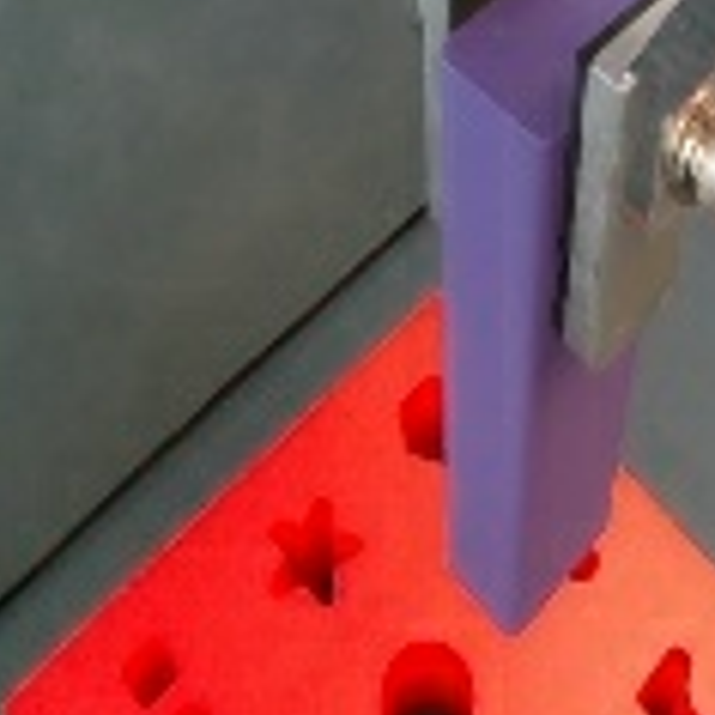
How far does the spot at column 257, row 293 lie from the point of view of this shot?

48.8 centimeters, roughly.

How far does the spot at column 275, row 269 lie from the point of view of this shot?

49.2 centimeters, roughly.

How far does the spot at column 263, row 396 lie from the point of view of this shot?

48.3 centimeters, roughly.

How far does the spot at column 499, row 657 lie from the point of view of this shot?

35.6 centimeters, roughly.

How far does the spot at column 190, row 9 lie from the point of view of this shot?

46.7 centimeters, roughly.

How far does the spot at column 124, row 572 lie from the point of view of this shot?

44.3 centimeters, roughly.

